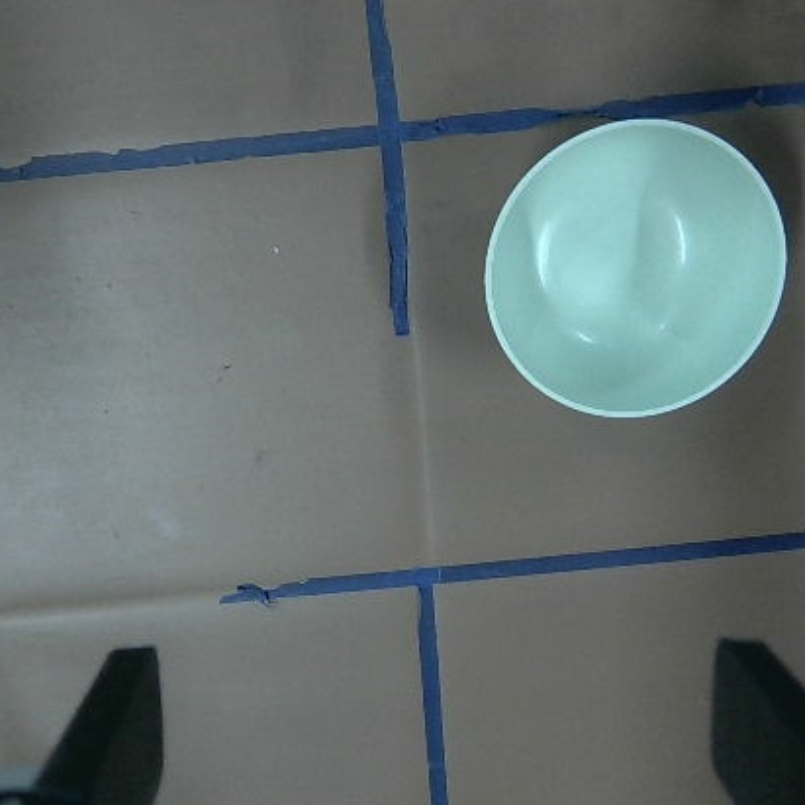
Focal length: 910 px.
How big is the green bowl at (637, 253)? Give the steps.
True size: about 13.1 cm
Opposite edges: (486, 268), (784, 268)
Size in the image = 784 - 486 = 298 px
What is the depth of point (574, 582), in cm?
49.9
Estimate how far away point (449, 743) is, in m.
0.52
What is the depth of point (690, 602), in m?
0.50
